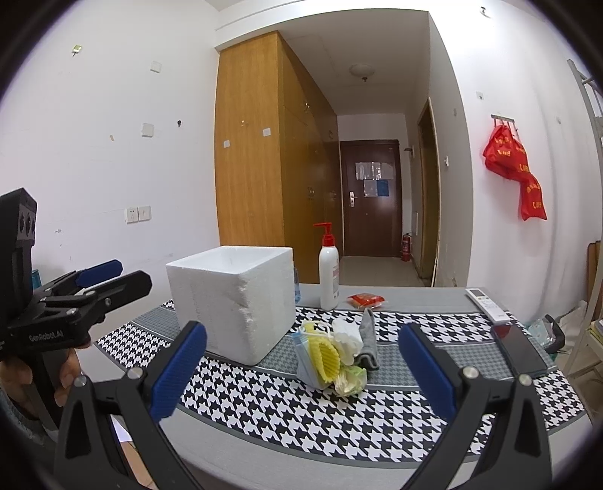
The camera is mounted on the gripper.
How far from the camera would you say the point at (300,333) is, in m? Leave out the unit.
0.29

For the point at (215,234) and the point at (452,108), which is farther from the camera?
point at (215,234)

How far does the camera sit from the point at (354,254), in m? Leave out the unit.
4.06

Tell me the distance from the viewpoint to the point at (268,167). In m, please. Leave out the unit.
1.56

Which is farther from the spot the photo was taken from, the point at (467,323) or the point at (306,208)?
point at (306,208)

